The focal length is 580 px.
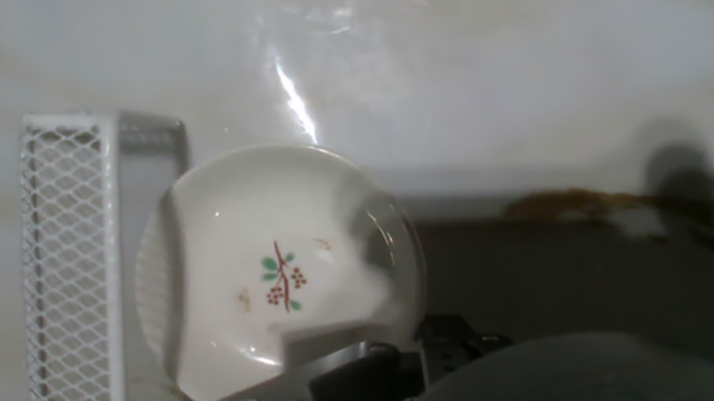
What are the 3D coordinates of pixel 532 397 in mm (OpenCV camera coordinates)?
(24, 27, 82)

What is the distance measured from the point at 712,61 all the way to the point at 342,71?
13.6 cm

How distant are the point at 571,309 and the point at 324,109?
12.0 centimetres

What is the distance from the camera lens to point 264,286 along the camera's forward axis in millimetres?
205

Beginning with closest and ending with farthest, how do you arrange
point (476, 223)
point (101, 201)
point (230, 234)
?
1. point (101, 201)
2. point (230, 234)
3. point (476, 223)

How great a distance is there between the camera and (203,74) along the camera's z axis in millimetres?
217

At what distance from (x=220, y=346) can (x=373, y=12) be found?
13.2 cm

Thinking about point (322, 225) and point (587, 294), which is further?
point (587, 294)

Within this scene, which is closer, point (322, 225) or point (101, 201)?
point (101, 201)

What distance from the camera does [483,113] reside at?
0.219 m

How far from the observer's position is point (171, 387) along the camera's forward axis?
226 millimetres

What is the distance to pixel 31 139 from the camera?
0.160 m

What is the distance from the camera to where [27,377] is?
0.216 meters

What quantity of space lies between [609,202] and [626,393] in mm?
154

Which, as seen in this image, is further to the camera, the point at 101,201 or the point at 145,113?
the point at 145,113

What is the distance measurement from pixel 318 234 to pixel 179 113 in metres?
0.071

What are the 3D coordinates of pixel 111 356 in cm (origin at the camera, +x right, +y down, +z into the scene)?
(-6.6, 4.2, 15.8)

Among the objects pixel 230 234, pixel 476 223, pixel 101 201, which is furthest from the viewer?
pixel 476 223

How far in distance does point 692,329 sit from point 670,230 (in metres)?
0.038

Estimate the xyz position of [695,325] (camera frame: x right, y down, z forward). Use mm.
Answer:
(127, 47, 225)

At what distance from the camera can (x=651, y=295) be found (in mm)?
224

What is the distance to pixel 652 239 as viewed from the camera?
0.222 m

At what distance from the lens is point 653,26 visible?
0.217m
